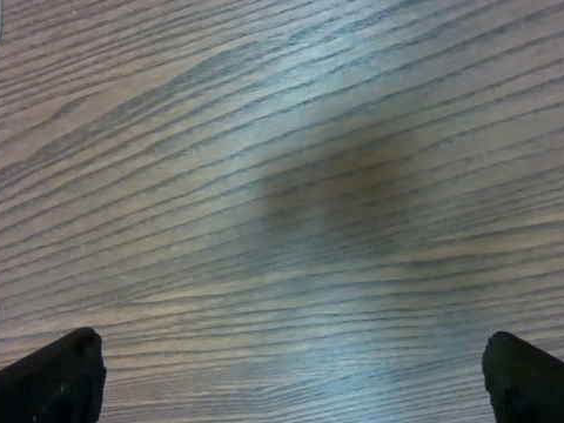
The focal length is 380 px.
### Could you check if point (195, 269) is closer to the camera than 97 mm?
no

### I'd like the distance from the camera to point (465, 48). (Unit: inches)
6.6 in

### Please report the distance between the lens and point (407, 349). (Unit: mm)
214 mm

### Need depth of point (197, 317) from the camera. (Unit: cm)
23.1 cm

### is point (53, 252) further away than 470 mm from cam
no

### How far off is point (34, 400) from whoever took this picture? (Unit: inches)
2.8 in

